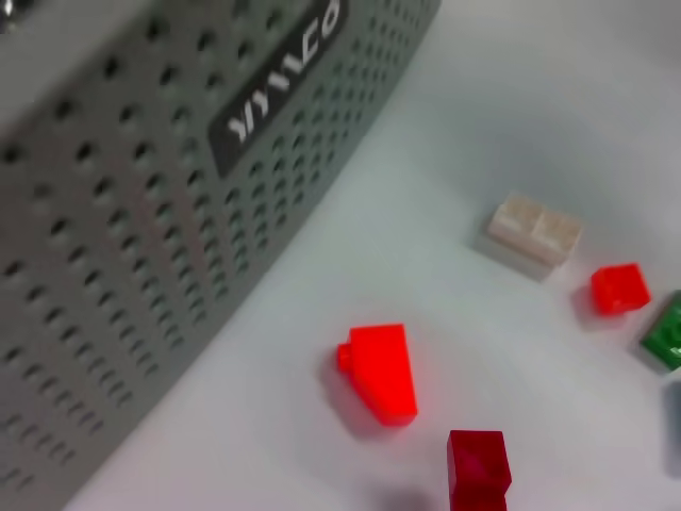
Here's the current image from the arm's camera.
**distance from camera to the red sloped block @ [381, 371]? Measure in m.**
0.216m

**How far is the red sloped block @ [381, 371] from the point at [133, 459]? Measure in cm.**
8.5cm

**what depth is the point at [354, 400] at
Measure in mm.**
225mm

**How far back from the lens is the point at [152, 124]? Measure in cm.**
11.7cm

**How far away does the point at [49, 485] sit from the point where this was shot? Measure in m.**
0.173m

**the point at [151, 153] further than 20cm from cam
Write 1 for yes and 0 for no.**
0

